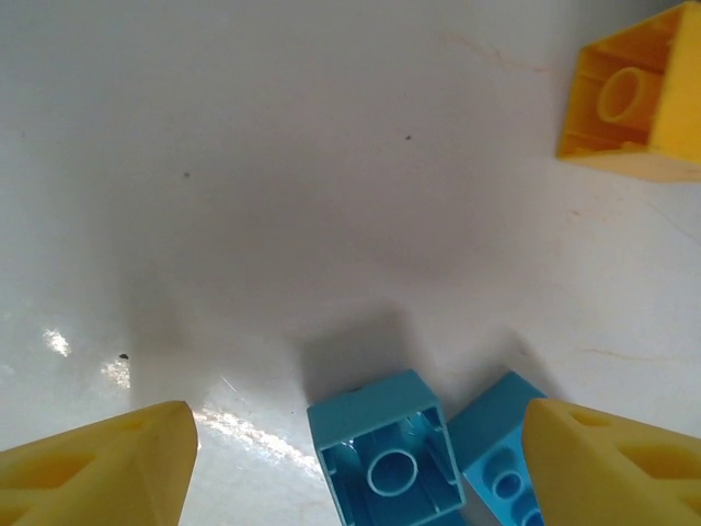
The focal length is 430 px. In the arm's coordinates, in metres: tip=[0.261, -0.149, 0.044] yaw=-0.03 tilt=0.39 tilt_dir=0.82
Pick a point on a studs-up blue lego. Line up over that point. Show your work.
Studs-up blue lego: at (485, 430)
Where the gripper would land: (332, 372)
Error right in the picture ≈ 0.041 m
Error up in the picture ≈ -0.017 m
Picture right, in the arm's axes = (cos(yaw), sin(yaw)) = (cos(-0.03), sin(-0.03)) = (1.000, -0.030)
Picture up, in the arm's axes = (-sin(yaw), cos(yaw)) = (0.030, 1.000)
Move = error right · picture right + error up · picture up = 0.041 · (1.000, -0.030) + (-0.017) · (0.030, 1.000) = (0.040, -0.018) m
Target = tip + move = (0.261, -0.149) + (0.040, -0.018) = (0.301, -0.167) m
Length of the move = √(0.040² + (-0.018)²) = 0.044 m
Lined up before the move (within 0.02 m)? 0.044 ≥ 0.02, so no
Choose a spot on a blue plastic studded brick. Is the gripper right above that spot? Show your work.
Blue plastic studded brick: at (383, 448)
Where the gripper would land: (332, 372)
Error right in the picture ≈ 0.008 m
Error up in the picture ≈ -0.012 m
Picture right, in the arm's axes = (cos(yaw), sin(yaw)) = (cos(-0.03), sin(-0.03)) = (1.000, -0.030)
Picture up, in the arm's axes = (-sin(yaw), cos(yaw)) = (0.030, 1.000)
Move = error right · picture right + error up · picture up = 0.008 · (1.000, -0.030) + (-0.012) · (0.030, 1.000) = (0.008, -0.012) m
Target = tip + move = (0.261, -0.149) + (0.008, -0.012) = (0.269, -0.161) m
Length of the move = √(0.008² + (-0.012)²) = 0.014 m
Lined up (within 0.02 m)? 0.014 < 0.02, so yes
